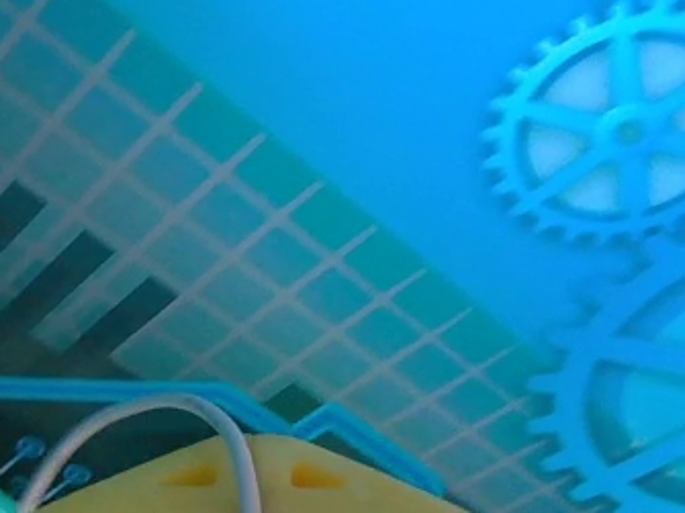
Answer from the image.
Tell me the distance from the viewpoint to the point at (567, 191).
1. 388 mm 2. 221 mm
1. 388 mm

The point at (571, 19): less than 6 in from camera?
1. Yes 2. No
2. No

